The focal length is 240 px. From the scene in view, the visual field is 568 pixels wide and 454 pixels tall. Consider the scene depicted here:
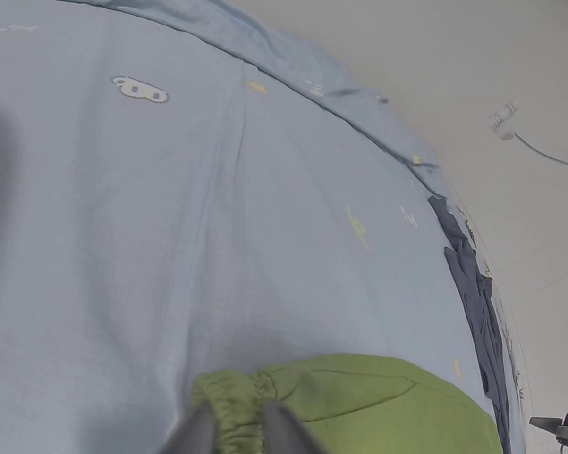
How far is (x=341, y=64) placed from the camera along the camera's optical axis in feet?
2.151

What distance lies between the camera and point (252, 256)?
5.52 inches

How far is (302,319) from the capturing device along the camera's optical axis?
0.444ft

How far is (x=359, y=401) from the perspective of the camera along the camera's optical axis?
0.112 meters

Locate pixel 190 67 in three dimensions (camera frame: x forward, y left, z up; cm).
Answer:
(25.6, 10.0, 19.2)

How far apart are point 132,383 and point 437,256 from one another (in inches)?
18.82

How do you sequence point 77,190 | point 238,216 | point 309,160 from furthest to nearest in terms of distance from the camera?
point 309,160 → point 238,216 → point 77,190

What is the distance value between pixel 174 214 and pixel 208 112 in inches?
5.15

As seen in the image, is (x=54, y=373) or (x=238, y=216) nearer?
(x=54, y=373)

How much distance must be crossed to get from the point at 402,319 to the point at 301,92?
1.334 feet

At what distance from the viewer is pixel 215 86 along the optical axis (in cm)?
25.6

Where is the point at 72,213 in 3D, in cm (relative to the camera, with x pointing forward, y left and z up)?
(8.9, 9.6, 1.1)

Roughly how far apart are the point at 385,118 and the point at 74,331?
2.281 feet

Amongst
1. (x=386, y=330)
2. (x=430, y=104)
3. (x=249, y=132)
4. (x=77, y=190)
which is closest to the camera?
(x=77, y=190)

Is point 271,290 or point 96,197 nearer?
point 96,197

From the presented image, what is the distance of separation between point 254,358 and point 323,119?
401mm

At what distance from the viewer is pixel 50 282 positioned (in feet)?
0.221

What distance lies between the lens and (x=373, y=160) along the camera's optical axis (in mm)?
449

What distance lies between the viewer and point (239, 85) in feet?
0.974

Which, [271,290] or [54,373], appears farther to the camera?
[271,290]

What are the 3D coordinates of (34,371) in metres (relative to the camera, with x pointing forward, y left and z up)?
(0.047, 0.085, -0.046)

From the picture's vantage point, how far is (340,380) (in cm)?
11.1
